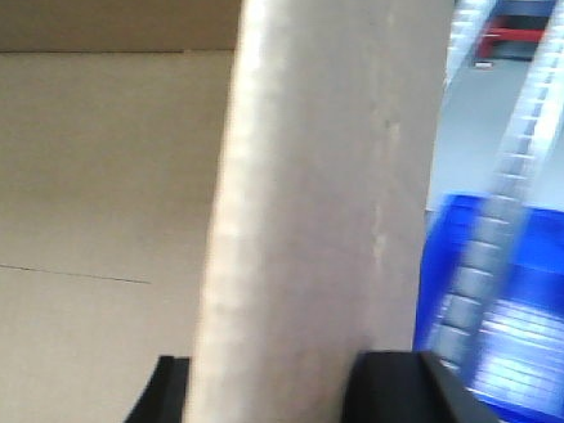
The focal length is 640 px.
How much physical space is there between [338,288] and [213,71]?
27.8 centimetres

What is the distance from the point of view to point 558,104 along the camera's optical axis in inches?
30.64

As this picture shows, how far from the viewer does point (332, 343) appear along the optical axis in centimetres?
9.4

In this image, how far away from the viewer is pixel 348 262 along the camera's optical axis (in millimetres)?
106

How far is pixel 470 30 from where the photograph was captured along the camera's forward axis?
0.827 metres

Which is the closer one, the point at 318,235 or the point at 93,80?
the point at 318,235

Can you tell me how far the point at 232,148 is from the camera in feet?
0.232

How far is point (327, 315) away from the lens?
91 millimetres

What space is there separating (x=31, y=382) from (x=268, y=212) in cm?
33.7

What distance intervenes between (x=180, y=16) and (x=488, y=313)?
0.404m

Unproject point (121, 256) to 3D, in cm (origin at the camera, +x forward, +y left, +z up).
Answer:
(35.7, 9.1, -2.6)

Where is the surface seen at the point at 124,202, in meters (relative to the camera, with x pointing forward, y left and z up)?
(0.357, 0.089, 0.005)

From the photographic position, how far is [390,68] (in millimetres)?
129

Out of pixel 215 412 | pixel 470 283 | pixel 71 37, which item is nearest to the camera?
pixel 215 412

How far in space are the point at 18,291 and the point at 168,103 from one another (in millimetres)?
143

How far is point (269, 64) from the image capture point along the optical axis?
0.072 m

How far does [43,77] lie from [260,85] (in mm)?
352

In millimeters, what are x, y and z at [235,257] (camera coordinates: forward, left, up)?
(68, 5, -5)

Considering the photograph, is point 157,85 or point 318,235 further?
point 157,85

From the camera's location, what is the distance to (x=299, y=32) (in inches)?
3.00

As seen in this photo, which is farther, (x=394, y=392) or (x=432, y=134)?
(x=432, y=134)

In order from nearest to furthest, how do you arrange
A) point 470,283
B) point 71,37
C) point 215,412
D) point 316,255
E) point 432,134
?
point 215,412 → point 316,255 → point 432,134 → point 71,37 → point 470,283
